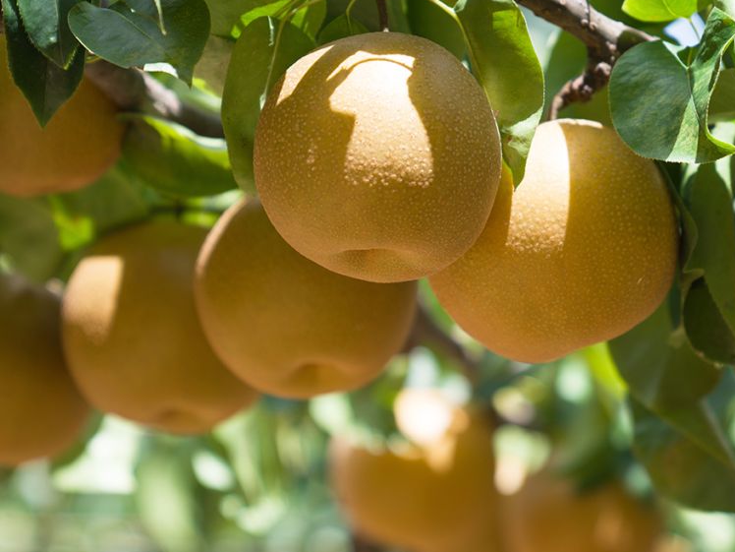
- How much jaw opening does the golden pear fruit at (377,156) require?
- 8.7 centimetres.
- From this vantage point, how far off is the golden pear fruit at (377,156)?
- 58.5 centimetres.
